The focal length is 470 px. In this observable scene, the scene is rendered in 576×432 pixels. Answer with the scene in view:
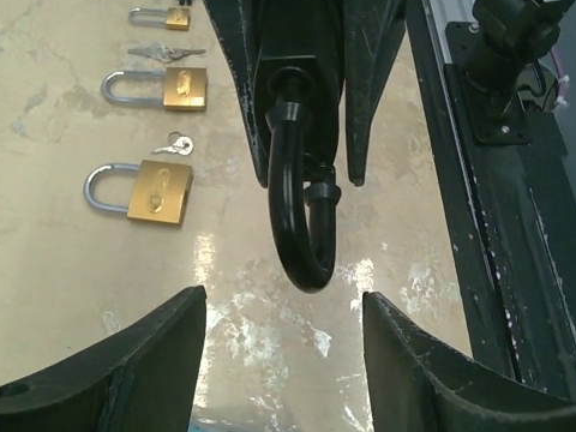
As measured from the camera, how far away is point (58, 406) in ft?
0.22

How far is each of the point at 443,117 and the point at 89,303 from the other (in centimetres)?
43.7

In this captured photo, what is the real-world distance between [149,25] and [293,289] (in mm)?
382

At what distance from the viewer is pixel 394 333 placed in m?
0.10

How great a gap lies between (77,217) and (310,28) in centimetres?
38.4

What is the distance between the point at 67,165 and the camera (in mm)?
488

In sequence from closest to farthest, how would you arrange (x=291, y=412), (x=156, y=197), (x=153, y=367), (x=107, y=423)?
(x=107, y=423) → (x=153, y=367) → (x=291, y=412) → (x=156, y=197)

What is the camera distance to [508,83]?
54.5 cm

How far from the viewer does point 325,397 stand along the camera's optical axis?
0.40m

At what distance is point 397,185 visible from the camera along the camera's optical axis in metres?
0.51

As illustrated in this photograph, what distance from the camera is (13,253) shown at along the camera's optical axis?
1.441 feet

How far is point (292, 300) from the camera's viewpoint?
1.432 feet

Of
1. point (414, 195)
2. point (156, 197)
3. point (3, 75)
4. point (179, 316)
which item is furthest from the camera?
point (3, 75)

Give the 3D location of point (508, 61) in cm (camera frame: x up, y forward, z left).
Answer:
(17.4, 51.9, -24.9)

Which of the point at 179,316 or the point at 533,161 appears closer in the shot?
the point at 179,316

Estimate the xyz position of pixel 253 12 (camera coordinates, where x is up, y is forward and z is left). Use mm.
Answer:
(66, 154, 11)

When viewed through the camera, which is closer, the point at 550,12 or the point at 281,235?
the point at 281,235

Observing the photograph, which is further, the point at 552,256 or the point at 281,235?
the point at 552,256

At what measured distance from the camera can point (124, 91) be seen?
0.54 m

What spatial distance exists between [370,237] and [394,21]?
32.8 cm

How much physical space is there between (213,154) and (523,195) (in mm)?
343

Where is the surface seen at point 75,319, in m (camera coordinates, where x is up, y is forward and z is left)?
(-0.091, 0.415, 0.187)

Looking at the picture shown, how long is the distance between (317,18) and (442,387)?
0.381 ft
